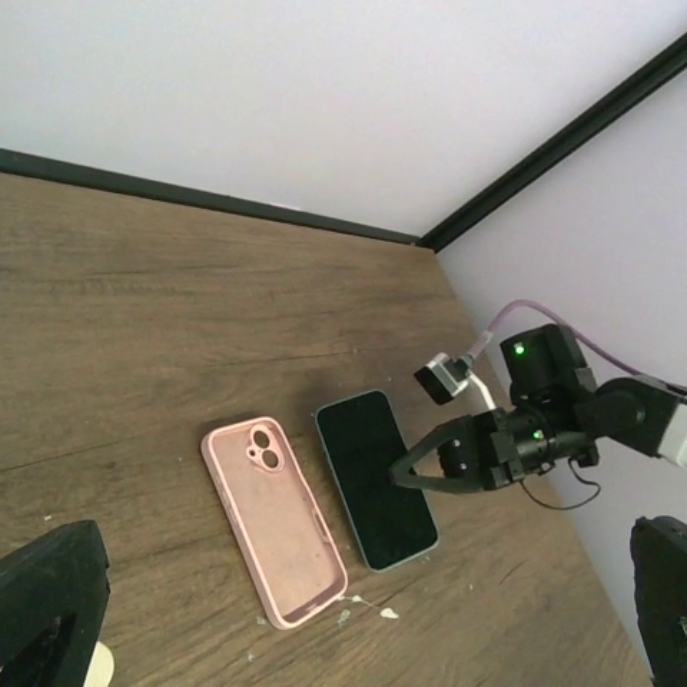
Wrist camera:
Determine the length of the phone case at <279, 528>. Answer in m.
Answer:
about 0.154m
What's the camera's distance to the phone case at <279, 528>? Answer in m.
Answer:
about 0.428m
